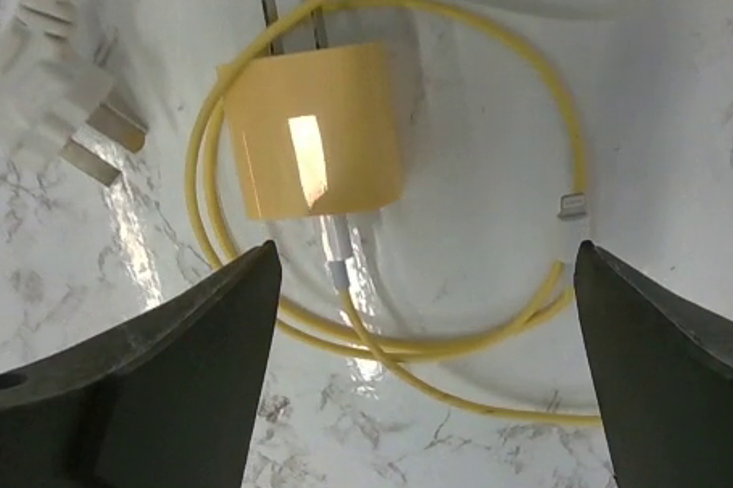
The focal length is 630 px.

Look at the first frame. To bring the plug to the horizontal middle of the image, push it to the right.
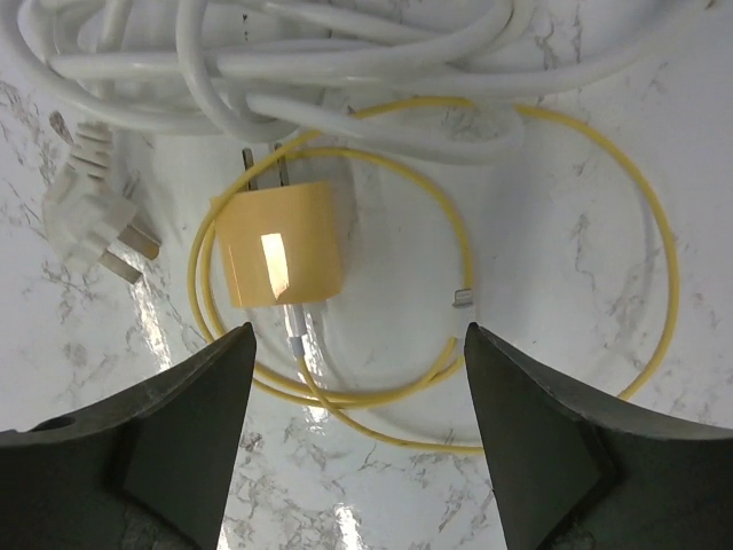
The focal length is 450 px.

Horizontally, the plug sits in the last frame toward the left.
